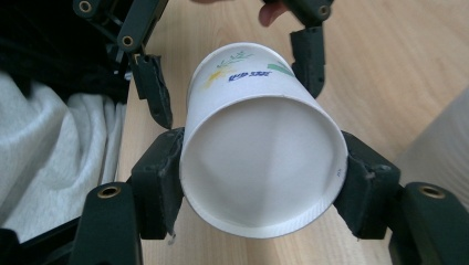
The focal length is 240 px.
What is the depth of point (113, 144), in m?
0.263
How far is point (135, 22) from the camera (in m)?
0.121
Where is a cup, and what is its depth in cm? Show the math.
Pixel: (262, 167)
Endpoints: (184, 132), (346, 151)
Apparent size = sqrt((346 - 184)^2 + (151 - 132)^2) = 163 px
Actual size ≈ 5.2 cm
Distance = focal length * actual size / apparent size = 240 * 5.2 / 163 = 7.7 cm
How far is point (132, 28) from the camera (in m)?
0.122
